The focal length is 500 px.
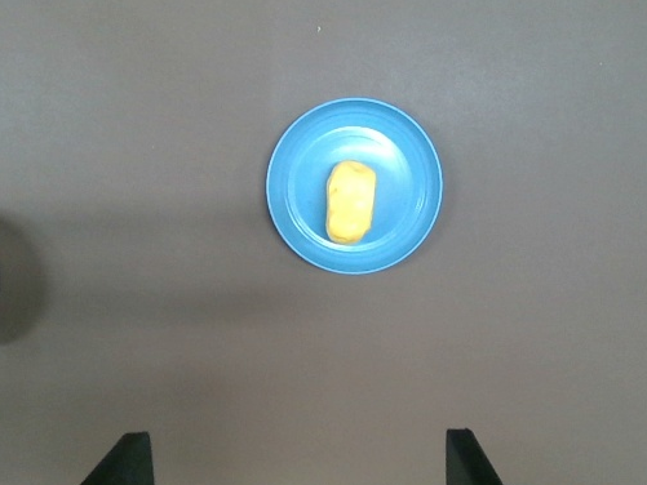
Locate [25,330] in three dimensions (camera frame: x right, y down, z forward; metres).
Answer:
(-0.380, 0.113, 0.635)

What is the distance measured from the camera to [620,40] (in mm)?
543

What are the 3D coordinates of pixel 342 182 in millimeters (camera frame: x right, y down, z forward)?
(21, -64, 541)

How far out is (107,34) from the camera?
56.2cm

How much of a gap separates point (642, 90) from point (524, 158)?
0.146 meters

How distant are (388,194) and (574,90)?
236mm

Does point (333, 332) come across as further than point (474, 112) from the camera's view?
Yes

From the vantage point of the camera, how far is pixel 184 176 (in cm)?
59.0

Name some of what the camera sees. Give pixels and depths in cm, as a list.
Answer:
- potato (353, 199): 54.2 cm

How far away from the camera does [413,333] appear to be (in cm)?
61.7

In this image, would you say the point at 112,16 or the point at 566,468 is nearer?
the point at 112,16

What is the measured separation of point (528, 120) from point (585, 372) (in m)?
0.324

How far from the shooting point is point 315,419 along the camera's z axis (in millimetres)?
644

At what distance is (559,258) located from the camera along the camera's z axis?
59.2 cm

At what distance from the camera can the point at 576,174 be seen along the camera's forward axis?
573 millimetres

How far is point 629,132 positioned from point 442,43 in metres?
0.237

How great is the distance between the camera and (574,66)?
0.550 m
